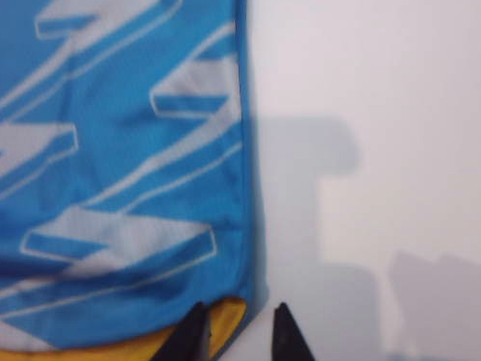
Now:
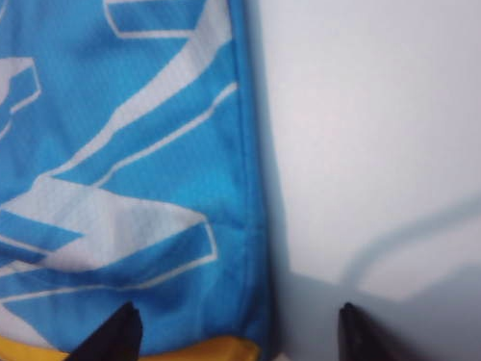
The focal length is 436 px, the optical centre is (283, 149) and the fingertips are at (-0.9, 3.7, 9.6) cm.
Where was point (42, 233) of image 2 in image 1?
[72, 246]
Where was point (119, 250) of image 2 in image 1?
[140, 254]
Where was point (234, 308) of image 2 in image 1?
[232, 280]
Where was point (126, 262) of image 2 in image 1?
[145, 262]
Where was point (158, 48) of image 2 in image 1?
[185, 123]
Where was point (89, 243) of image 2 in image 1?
[113, 251]
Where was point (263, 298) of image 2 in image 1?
[250, 273]
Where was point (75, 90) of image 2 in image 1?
[110, 147]
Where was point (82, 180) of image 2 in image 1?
[107, 208]
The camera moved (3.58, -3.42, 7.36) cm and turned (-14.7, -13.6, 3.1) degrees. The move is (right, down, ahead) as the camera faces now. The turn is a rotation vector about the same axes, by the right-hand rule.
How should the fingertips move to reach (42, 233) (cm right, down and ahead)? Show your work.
In image 1: (72, 246)
Lens distortion: small
With the camera's turn undone = (72, 246) rotated by (14.7, 13.6, -3.1) degrees = (194, 137)
Parallax in x = 194 - 42 = 152 px
Pixels from centre = 194 - 283 = -89 px
Depth = (focal length * move right - pixels from centre * move ahead) / parallax = (436 * 3.58 - (-89) * 7.36) / 152 = (1560.88 - (-655.04)) / 152 = 2215.92 / 152 = 14.6 cm
Right of the camera = (x - centre x) * depth / focal length = (42 - 283) * 14.6 / 436 = -8.1 cm
Down from the camera = (y - centre y) * depth / focal length = (233 - 149) * 14.6 / 436 = 2.8 cm
From the fingertips = (right, down, depth) - fingertips = (-8.1, 2.8, 14.6) - (-0.9, 3.7, 9.6) = (-7.2, -0.9, 5.0) cm
Would the fingertips close on that exact spot? no
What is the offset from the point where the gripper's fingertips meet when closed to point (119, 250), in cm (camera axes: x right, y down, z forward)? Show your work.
In image 1: (140, 254)
Lens distortion: small
With the camera's turn undone = (140, 254) rotated by (14.7, 13.6, -3.1) degrees = (254, 142)
Parallax in x = 254 - 119 = 135 px
Pixels from centre = 254 - 283 = -29 px
Depth = (focal length * move right - pixels from centre * move ahead) / parallax = (436 * 3.58 - (-29) * 7.36) / 135 = (1560.88 - (-213.44)) / 135 = 1774.32 / 135 = 13.1 cm
Right of the camera = (x - centre x) * depth / focal length = (119 - 283) * 13.1 / 436 = -4.9 cm
Down from the camera = (y - centre y) * depth / focal length = (250 - 149) * 13.1 / 436 = 3.0 cm
From the fingertips = (right, down, depth) - fingertips = (-4.9, 3.0, 13.1) - (-0.9, 3.7, 9.6) = (-4.0, -0.7, 3.5) cm
Would the fingertips close on that exact spot? no
